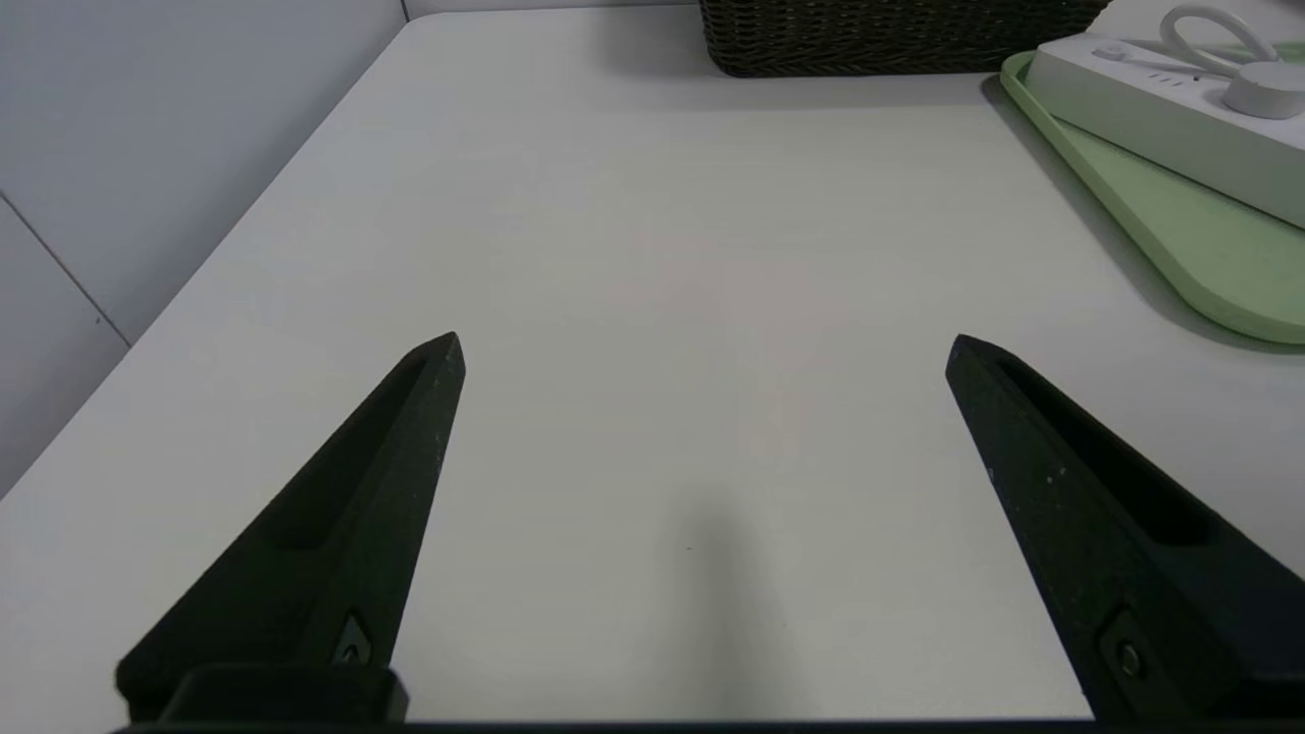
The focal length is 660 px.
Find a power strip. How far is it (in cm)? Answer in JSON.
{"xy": [1139, 98], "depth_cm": 33.3}
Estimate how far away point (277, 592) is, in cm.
6.8
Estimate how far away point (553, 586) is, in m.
0.192
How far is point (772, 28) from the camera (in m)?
0.413
